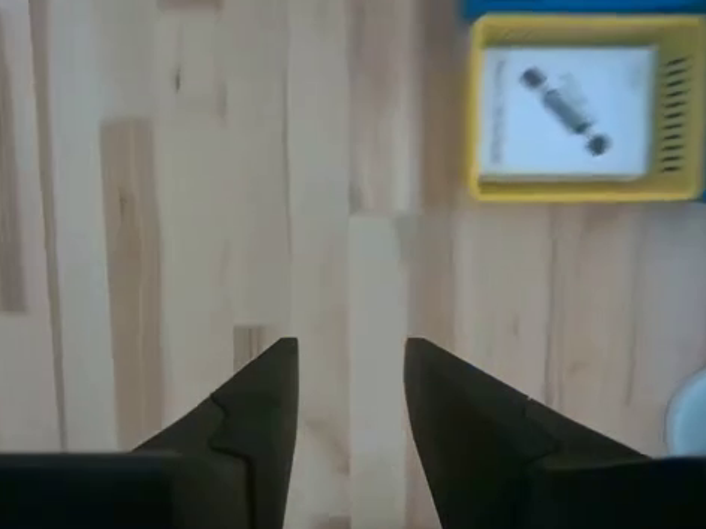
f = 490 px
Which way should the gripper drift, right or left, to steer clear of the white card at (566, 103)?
Left
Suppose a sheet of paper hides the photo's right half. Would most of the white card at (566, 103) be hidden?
Yes
